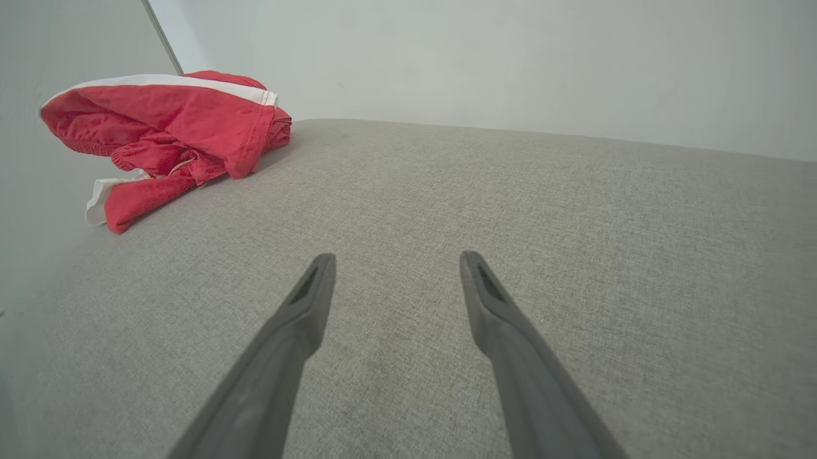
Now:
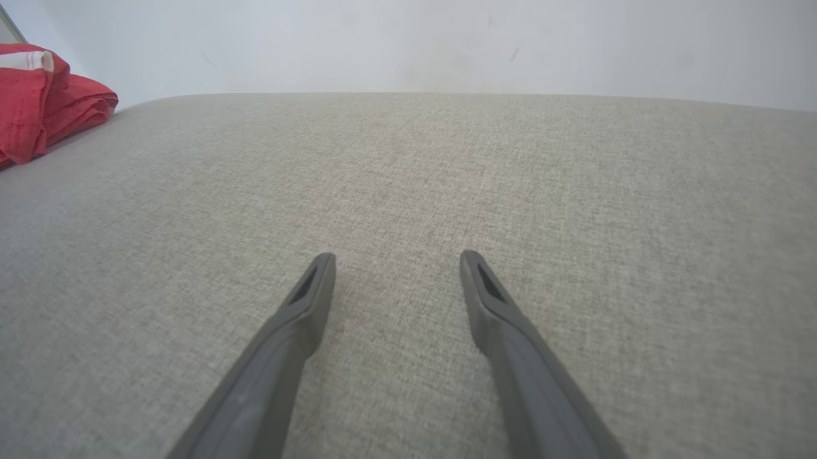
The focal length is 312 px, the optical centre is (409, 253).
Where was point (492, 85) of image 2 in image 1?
[640, 124]
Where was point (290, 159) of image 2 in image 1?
[533, 206]
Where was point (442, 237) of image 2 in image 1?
[753, 301]
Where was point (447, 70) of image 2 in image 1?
[593, 108]
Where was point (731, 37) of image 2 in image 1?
out of view
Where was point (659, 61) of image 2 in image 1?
out of view
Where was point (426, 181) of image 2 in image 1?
[701, 243]
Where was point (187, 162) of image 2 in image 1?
[430, 200]
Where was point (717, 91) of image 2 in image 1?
out of view
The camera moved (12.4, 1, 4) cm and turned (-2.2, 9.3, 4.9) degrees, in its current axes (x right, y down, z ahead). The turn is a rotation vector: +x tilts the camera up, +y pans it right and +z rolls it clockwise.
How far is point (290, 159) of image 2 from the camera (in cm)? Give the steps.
In image 1: (533, 206)
Lens distortion: small
Without the rotation = (533, 206) rotated by (2.2, -9.3, -4.9) degrees = (473, 188)
Shift in x = 473 - 290 = 183 px
Pixels from centre = 473 - 409 = 64 px
Depth = (focal length * move right - pixels from centre * move ahead) / shift = (312 * 12.4 - 64 * 4) / 183 = (3868.8 - 256) / 183 = 3612.8 / 183 = 19.7 cm
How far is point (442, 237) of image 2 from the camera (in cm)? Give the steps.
In image 1: (753, 301)
Lens distortion: too large to triangulate
Estimated depth ~ 12.1 cm
